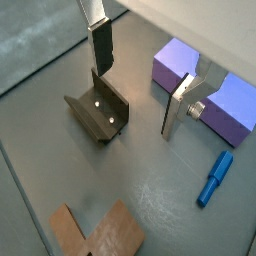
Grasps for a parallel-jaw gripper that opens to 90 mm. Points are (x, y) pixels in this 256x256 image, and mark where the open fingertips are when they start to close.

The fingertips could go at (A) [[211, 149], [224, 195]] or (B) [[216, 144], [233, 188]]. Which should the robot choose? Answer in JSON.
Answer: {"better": "A", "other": "blocked"}

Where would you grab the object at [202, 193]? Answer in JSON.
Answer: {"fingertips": [[203, 169], [224, 190]]}

